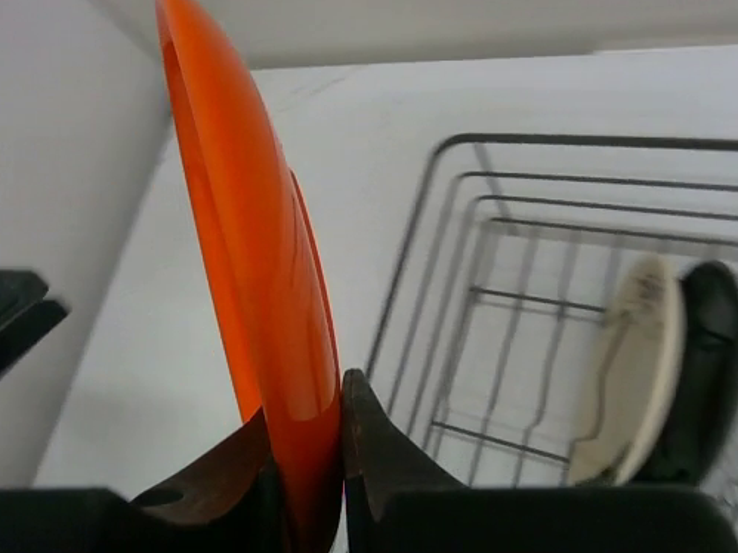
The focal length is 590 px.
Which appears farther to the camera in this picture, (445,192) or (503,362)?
(445,192)

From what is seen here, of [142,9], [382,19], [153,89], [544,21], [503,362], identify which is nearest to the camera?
[503,362]

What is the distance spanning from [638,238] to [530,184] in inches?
3.93

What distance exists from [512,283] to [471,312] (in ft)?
0.13

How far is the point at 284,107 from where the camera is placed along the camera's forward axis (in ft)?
2.17

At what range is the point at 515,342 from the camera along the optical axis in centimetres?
45.9

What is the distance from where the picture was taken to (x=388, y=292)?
20.48 inches

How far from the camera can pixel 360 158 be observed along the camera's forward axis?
1.933 feet

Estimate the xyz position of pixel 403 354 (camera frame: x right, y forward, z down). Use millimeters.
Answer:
(28, 490, 65)

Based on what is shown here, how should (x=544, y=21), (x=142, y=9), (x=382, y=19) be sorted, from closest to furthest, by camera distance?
(x=544, y=21) < (x=382, y=19) < (x=142, y=9)

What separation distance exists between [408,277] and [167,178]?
352mm

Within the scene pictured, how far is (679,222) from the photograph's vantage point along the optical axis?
442 mm

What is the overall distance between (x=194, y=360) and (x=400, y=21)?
389 millimetres

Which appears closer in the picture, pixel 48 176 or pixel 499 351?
pixel 499 351

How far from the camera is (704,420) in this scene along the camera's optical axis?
0.922ft

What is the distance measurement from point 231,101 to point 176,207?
2.012 feet

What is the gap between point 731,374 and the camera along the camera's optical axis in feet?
0.90

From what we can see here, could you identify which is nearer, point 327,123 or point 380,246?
point 380,246

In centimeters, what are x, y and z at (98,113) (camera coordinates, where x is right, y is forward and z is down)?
(-32.3, 69.3, -19.5)

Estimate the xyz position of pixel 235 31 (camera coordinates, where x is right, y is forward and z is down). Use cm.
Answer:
(-14.9, 65.9, -27.3)

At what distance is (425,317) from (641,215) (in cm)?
18.5

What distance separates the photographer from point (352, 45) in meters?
0.62

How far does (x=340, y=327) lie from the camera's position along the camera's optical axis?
52.8 centimetres
